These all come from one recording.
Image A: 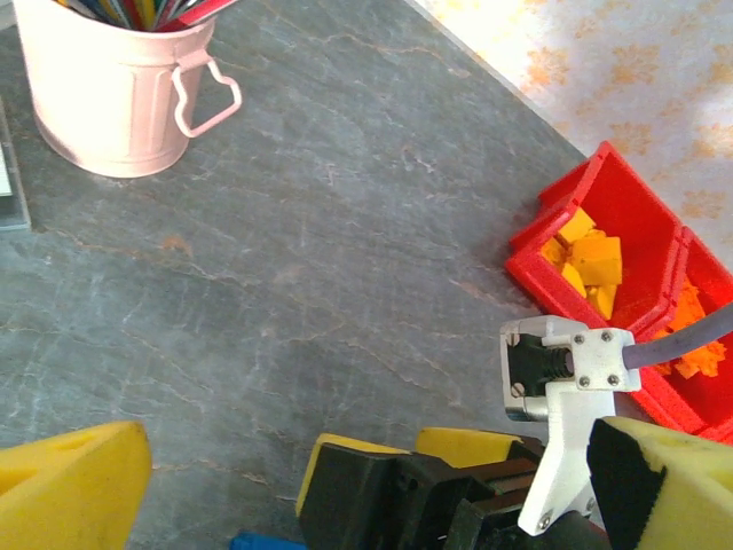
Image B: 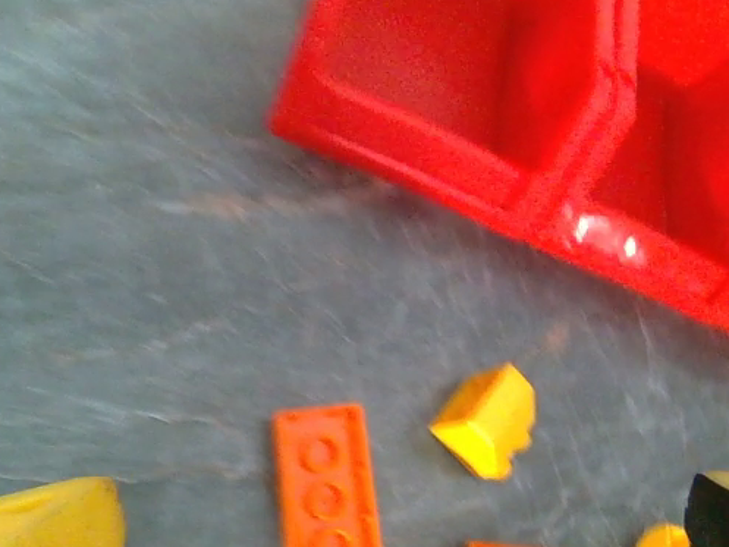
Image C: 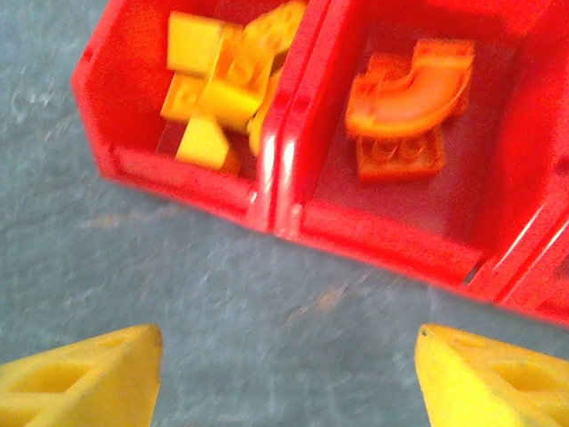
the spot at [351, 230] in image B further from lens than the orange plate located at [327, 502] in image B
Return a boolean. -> true
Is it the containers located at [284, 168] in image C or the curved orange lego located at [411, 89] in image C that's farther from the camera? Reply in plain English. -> The curved orange lego is the more distant one.
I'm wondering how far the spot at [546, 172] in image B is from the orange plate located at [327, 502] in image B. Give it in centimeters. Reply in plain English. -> I'd say 15.5 cm.
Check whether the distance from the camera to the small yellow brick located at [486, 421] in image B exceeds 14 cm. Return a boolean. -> true
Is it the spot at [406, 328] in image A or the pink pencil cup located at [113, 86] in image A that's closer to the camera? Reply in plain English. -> The pink pencil cup located at [113, 86] in image A sits closer.
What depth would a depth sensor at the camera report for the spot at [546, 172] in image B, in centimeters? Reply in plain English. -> Around 23.7 cm.
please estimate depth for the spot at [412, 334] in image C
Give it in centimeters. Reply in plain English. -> The spot at [412, 334] in image C sits about 20.5 cm away.
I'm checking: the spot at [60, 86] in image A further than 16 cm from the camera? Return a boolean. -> true
